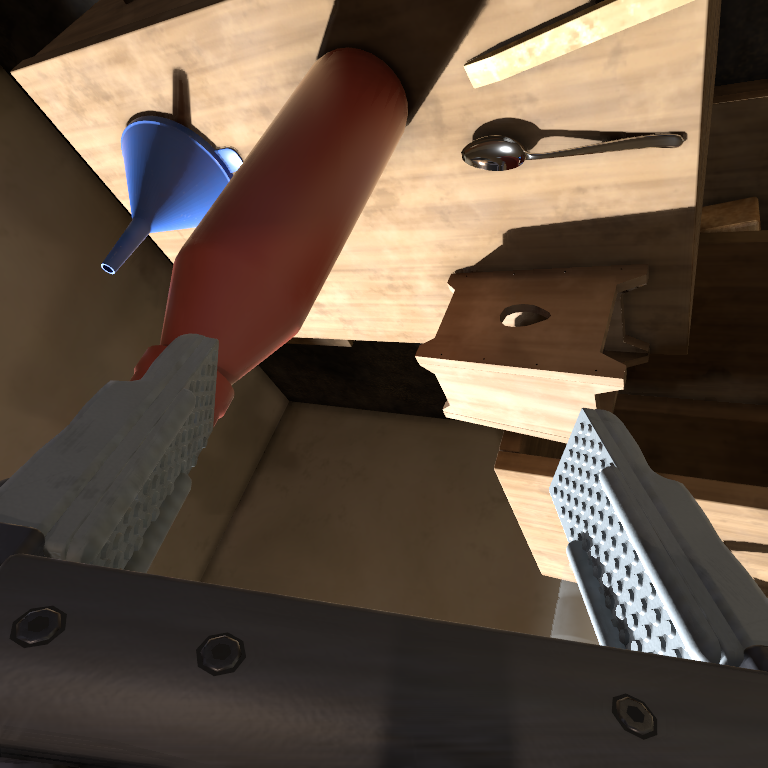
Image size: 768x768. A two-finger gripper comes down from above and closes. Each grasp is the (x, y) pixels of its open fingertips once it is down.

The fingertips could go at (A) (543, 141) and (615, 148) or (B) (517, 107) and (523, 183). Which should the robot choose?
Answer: B

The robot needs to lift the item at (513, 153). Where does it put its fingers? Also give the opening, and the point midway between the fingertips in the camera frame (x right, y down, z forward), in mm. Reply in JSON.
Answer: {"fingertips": [[547, 127], [547, 164]], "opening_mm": 27, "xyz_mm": [110, -159, 382]}

